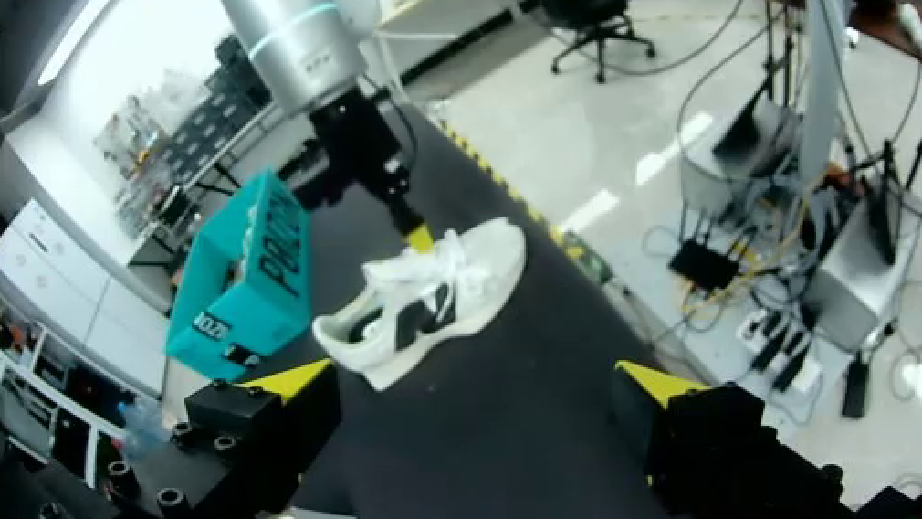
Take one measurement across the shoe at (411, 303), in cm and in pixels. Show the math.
Actual size: about 28.2 cm
Endpoints: (329, 354), (523, 236)
Apparent size = sqrt((523 - 329)^2 + (354 - 236)^2) = 227 px
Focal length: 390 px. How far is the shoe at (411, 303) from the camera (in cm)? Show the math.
Distance from the camera = focal length * actual size / apparent size = 390 * 28.2 / 227 = 48.4 cm
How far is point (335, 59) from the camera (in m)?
0.304
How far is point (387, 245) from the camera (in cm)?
66.8
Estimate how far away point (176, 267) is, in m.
2.797
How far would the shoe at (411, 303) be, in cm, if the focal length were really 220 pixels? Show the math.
Distance from the camera = focal length * actual size / apparent size = 220 * 28.2 / 227 = 27.3 cm
